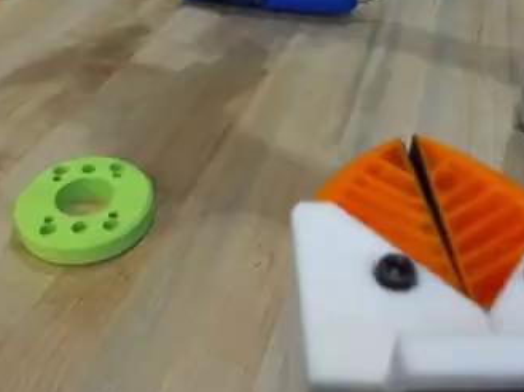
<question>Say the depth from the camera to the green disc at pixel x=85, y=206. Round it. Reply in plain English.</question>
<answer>The green disc at pixel x=85, y=206 has a depth from the camera of 0.40 m.</answer>
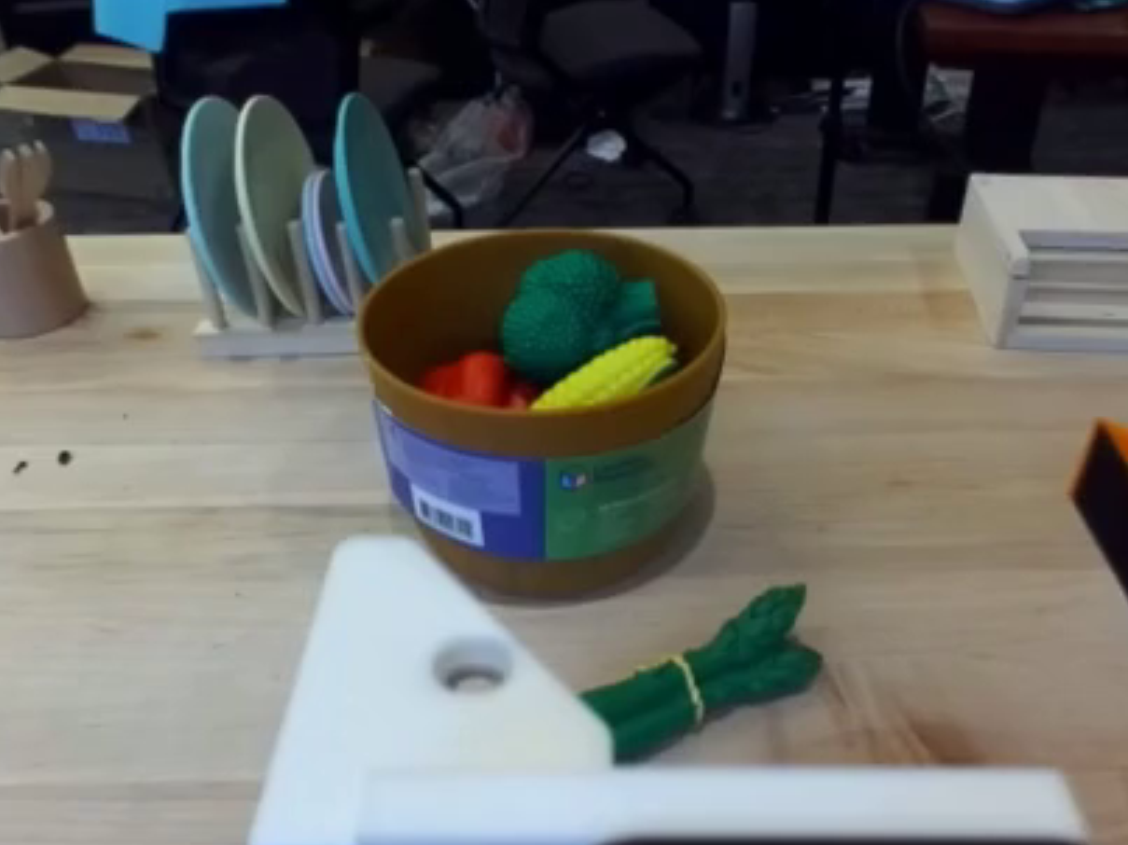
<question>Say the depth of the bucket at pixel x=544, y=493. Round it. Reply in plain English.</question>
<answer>The bucket at pixel x=544, y=493 has a depth from the camera of 0.35 m.</answer>
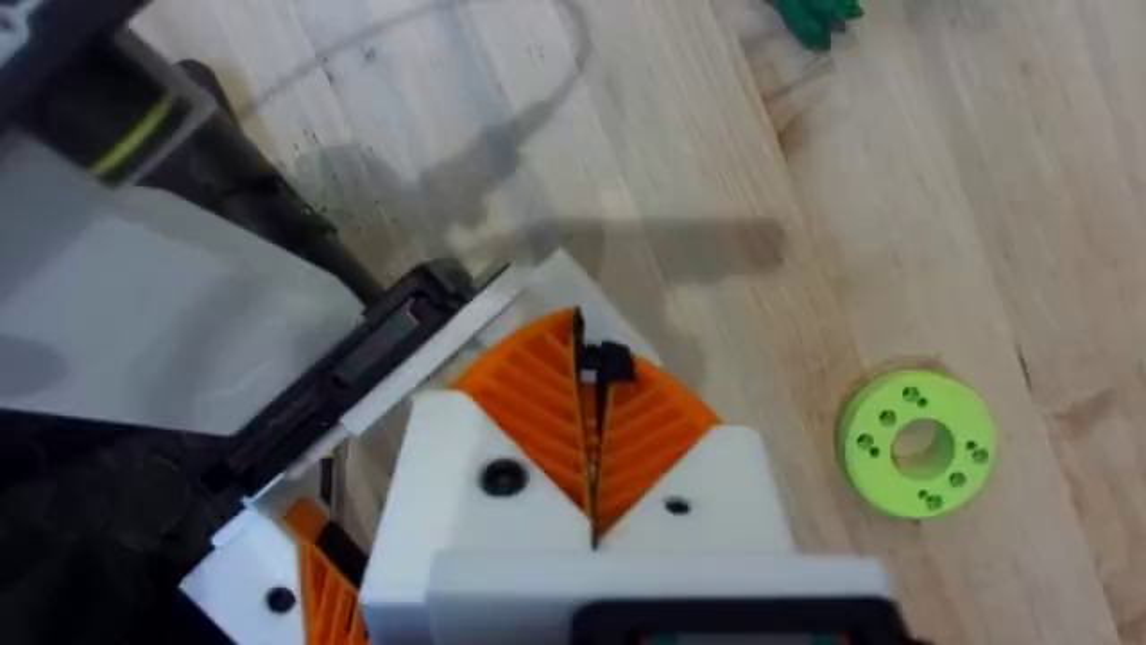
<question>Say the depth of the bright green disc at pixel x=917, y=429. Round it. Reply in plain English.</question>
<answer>The bright green disc at pixel x=917, y=429 has a depth from the camera of 0.40 m.</answer>
